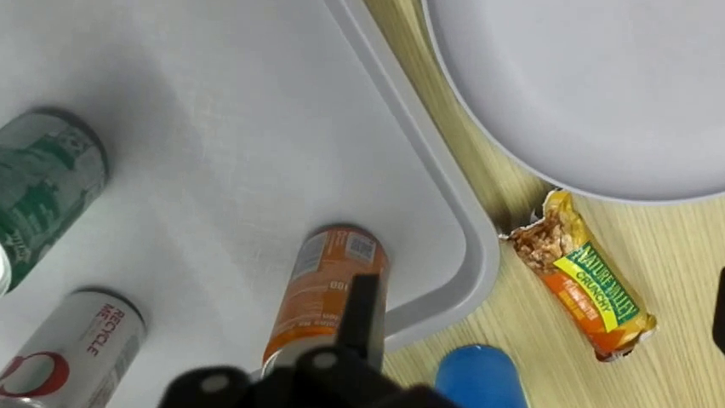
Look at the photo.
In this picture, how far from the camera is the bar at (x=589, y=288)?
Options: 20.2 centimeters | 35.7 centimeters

35.7 centimeters

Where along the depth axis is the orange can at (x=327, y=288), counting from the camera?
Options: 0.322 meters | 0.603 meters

0.322 meters

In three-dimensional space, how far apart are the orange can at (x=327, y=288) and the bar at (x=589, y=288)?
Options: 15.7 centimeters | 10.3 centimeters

15.7 centimeters

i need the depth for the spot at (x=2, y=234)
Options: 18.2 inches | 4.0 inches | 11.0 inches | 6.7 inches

11.0 inches

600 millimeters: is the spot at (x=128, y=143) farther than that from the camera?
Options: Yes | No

No

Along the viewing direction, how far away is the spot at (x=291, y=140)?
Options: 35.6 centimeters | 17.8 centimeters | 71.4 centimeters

35.6 centimeters

